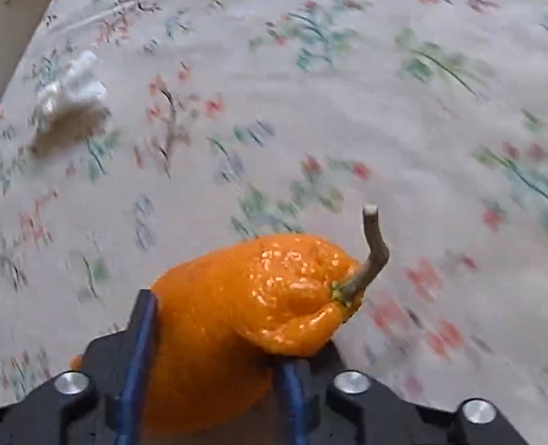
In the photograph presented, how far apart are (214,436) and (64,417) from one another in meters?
0.081

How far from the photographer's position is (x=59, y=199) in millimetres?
212

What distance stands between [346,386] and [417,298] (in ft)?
0.176

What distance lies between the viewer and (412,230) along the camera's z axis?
132mm

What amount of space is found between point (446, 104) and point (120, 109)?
164 mm

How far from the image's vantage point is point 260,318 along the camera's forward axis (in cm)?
9.5

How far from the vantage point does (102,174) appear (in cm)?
20.2

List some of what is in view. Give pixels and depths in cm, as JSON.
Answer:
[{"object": "orange fruit", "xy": [233, 332], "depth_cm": 9.7}]

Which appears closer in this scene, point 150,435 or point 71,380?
point 71,380

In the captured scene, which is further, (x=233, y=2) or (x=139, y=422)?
(x=233, y=2)

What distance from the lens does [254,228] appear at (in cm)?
15.7

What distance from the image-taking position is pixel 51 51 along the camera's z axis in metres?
0.273

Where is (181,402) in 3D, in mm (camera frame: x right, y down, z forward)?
(-23, 48, 104)

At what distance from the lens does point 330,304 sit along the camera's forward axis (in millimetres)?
97

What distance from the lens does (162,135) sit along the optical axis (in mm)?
193

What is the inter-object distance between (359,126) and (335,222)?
0.037 metres

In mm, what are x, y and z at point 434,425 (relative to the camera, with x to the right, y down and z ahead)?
(34, 41, 75)

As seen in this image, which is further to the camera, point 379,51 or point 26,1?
point 26,1
